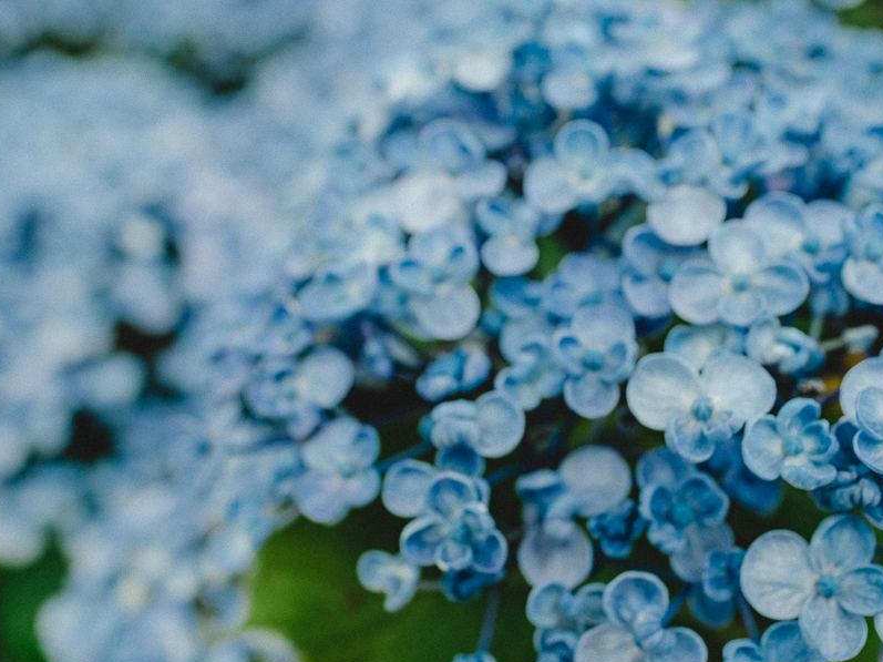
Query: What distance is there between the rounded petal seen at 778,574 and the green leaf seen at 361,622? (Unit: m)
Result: approximately 0.089 m
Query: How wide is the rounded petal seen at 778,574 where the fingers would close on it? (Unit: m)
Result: approximately 0.012 m
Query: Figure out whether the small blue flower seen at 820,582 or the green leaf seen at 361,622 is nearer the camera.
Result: the small blue flower
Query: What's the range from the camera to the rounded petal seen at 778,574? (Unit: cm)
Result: approximately 16.4 cm
